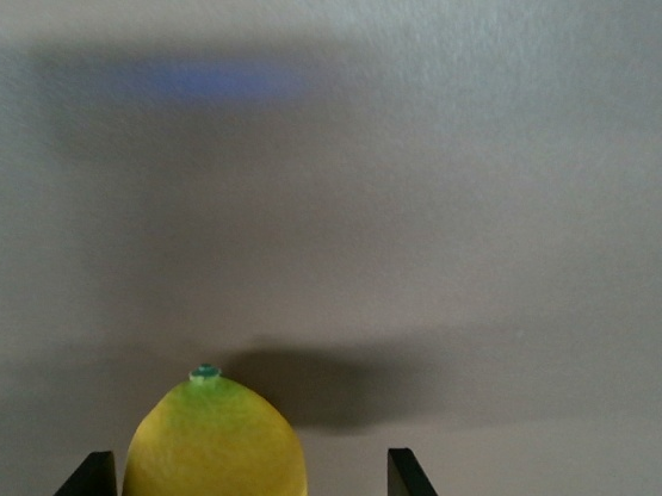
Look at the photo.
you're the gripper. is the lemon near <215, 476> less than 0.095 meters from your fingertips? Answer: yes
